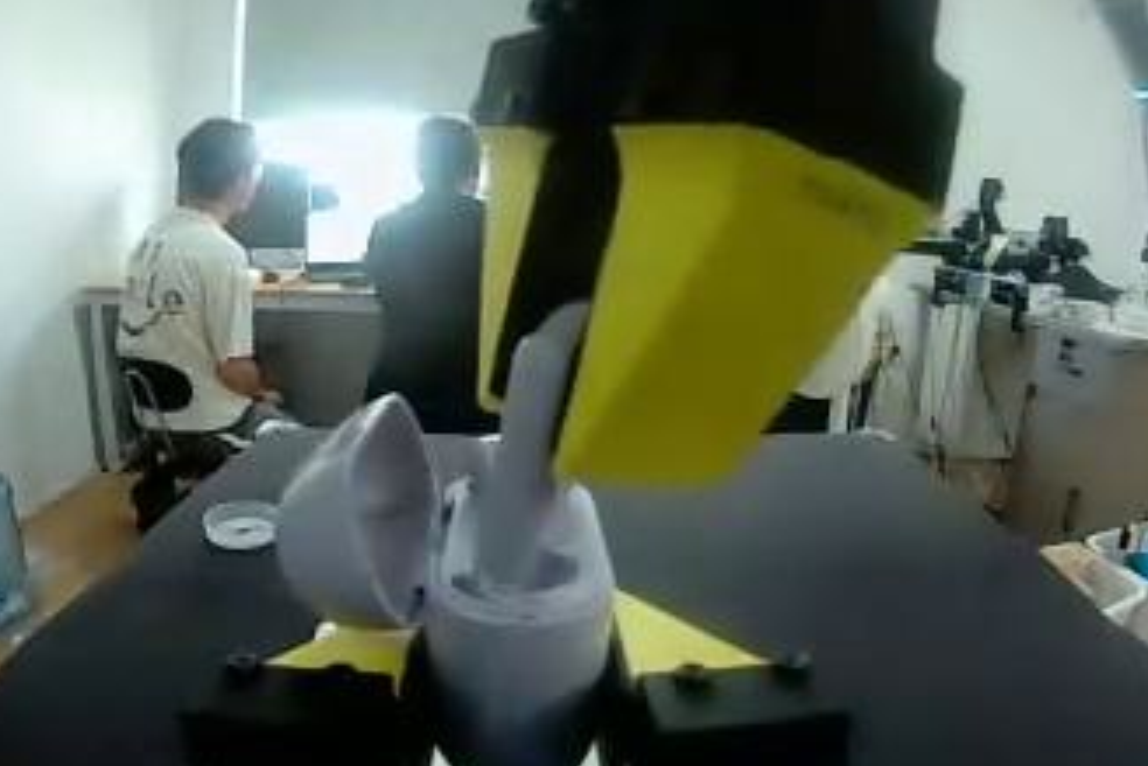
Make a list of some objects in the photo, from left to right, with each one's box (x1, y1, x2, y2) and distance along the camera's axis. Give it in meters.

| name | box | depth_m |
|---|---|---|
| black office chair | [122, 357, 242, 535] | 1.698 |
| computer monitor | [228, 161, 312, 273] | 2.474 |

